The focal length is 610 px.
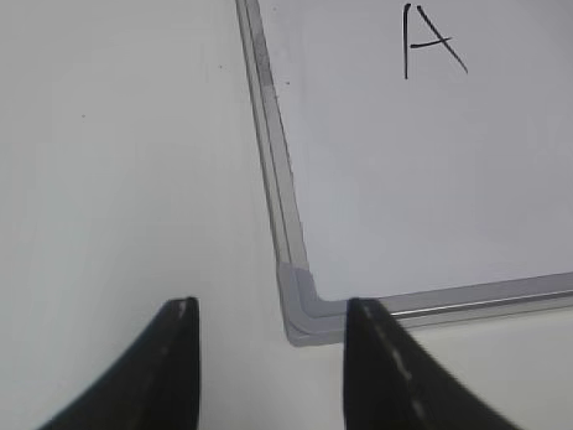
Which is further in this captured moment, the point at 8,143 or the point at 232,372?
the point at 8,143

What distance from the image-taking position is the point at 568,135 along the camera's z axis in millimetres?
437

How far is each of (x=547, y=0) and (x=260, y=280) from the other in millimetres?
349

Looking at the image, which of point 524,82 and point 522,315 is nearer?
point 522,315

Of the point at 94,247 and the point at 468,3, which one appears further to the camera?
the point at 468,3

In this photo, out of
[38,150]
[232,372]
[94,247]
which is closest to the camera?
[232,372]

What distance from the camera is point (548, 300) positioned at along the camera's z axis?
0.37 metres

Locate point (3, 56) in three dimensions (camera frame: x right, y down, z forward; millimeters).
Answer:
(-245, -137, 510)

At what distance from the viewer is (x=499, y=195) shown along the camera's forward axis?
411 mm

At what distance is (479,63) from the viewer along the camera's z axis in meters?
0.48

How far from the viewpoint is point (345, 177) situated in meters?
0.42

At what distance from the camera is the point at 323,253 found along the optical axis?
390mm

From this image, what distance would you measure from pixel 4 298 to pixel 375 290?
0.23 meters

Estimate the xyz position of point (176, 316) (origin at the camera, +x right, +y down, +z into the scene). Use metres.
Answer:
(-0.019, 0.018, 0.106)

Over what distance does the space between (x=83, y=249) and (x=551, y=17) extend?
40.9 cm

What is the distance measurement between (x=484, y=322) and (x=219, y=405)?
0.16 meters

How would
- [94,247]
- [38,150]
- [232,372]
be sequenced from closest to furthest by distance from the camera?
[232,372] → [94,247] → [38,150]

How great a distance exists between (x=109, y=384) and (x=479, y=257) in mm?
332

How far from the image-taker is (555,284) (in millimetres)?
373

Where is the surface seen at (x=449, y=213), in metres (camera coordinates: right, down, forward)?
(0.106, -0.001, 0.404)

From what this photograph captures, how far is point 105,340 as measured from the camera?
0.37m

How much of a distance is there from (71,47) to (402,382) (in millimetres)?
502

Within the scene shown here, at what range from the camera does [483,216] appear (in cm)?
40.2
